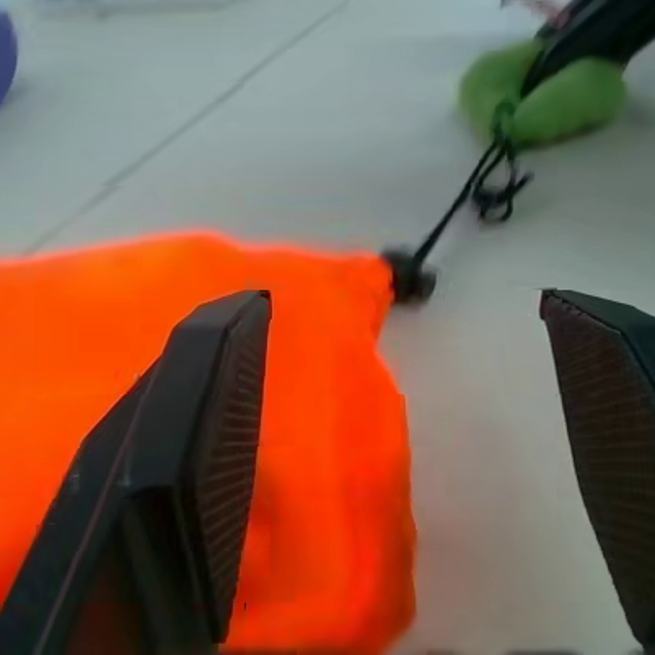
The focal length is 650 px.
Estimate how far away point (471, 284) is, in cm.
19.5
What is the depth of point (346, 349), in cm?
15.6
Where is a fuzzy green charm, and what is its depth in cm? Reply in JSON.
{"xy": [582, 100], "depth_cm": 23.9}
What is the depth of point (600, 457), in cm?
8.4
